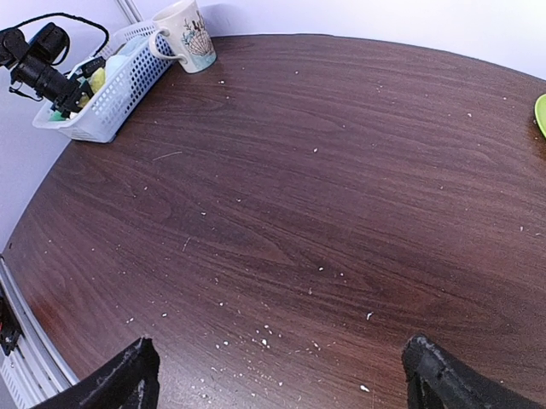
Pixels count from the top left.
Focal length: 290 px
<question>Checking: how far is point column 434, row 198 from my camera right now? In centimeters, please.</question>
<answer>28.4</answer>
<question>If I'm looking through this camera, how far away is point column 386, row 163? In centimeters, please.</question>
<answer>32.1</answer>
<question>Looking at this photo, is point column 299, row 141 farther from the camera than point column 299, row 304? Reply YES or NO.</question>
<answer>YES</answer>
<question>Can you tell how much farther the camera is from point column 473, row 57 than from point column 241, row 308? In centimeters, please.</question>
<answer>10.1</answer>
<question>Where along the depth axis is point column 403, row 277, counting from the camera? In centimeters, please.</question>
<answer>25.3</answer>
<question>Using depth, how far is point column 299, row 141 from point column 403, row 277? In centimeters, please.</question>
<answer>21.1</answer>
